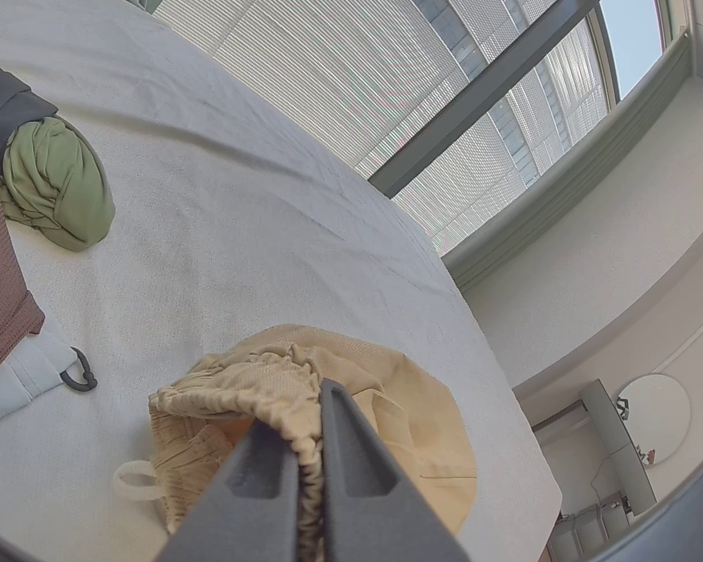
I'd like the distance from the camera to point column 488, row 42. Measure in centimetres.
~110.5 centimetres

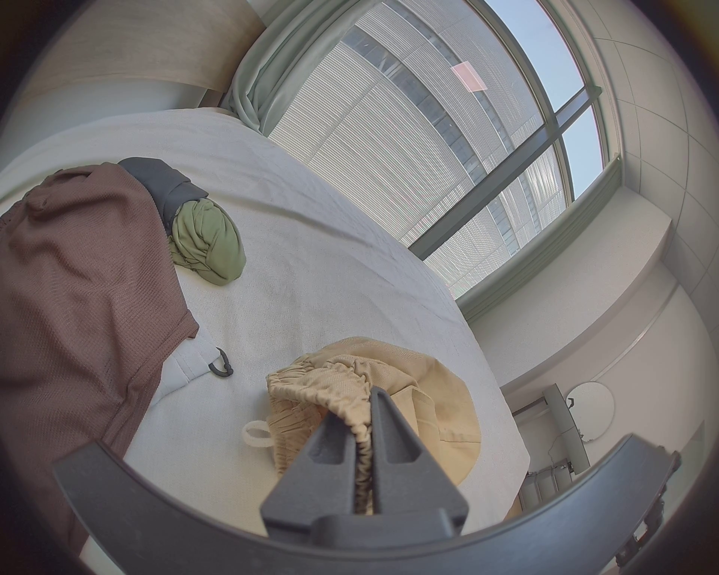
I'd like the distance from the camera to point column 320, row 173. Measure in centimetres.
~109.2 centimetres

